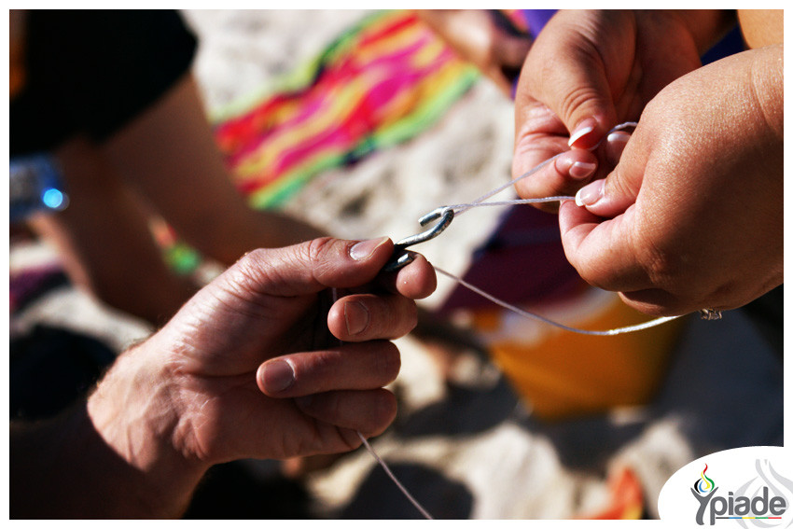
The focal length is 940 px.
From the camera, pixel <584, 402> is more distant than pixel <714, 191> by 48.9 cm.
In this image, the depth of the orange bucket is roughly 114.8 cm.
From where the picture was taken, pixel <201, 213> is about 124.3 cm away.
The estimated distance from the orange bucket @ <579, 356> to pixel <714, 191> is 49.7 cm.
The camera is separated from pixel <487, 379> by 127.3 cm.
